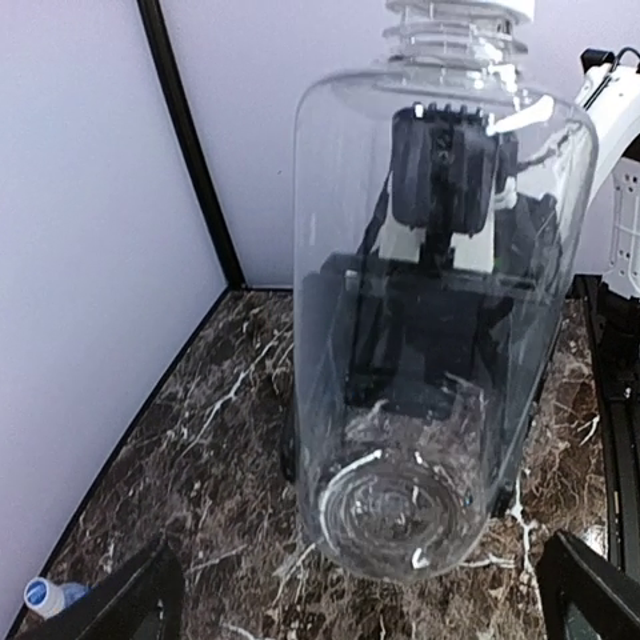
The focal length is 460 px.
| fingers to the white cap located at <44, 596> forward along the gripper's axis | 0.09 m. |
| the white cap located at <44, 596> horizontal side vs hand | Left. |
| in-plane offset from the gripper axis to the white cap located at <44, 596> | Left: 0.25 m; down: 0.23 m. |
